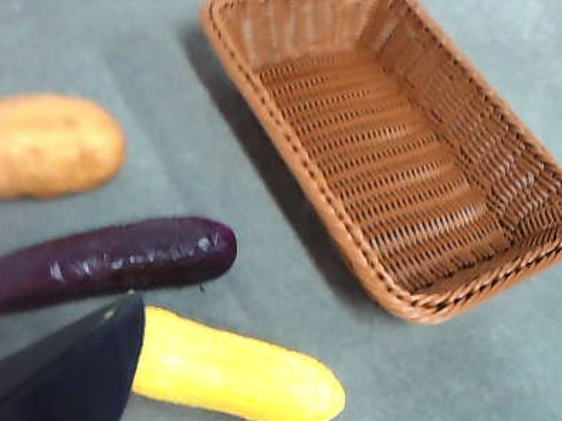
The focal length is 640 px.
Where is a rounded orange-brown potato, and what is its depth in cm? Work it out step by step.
Position in the image: (30, 143)
Opposite edges: (38, 94), (38, 196)
Size in pixels = 196 − 94 = 102 px
True size ≈ 6.1 cm
Depth = focal length × true size ÷ size in pixels = 640 × 6.1 ÷ 102 = 38.3 cm
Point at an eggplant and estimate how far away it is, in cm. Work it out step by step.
Position in the image: (172, 250)
Opposite edges: (63, 238), (73, 298)
Size in pixels = √((73 − 63)² + (298 − 238)²) = 61 px
True size ≈ 3.4 cm
Depth = focal length × true size ÷ size in pixels = 640 × 3.4 ÷ 61 = 35.7 cm
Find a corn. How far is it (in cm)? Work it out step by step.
Position in the image: (193, 363)
Opposite edges: (232, 414), (249, 337)
Size in pixels = √((249 − 232)² + (414 − 337)²) = 79 px
True size ≈ 4.0 cm
Depth = focal length × true size ÷ size in pixels = 640 × 4.0 ÷ 79 = 32.4 cm
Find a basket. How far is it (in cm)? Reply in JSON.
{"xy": [436, 193], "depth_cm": 50.4}
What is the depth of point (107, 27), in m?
0.52
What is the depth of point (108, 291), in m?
0.36
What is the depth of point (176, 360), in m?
0.33
